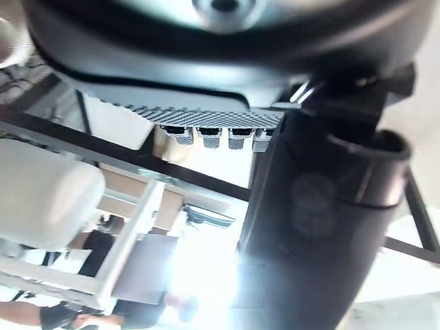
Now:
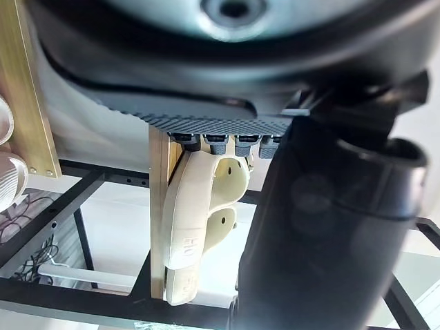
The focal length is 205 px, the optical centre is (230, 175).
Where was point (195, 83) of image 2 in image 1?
moved
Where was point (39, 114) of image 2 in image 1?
out of view
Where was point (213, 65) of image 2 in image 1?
moved
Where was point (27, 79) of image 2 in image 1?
out of view
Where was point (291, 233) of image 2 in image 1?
on the gripper
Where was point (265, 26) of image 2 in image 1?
moved
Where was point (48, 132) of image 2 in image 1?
out of view
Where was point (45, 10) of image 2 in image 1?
on the gripper
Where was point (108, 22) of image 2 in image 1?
on the gripper
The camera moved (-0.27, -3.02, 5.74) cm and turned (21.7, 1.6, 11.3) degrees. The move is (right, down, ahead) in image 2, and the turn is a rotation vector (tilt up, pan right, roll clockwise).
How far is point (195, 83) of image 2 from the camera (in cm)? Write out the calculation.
Match in image 1: it moved, so can't triangulate
Estimated depth ≈ 5.0 cm
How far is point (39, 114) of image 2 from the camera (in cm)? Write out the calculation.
Match in image 1: out of view, so can't triangulate
Estimated depth ≈ 33.7 cm
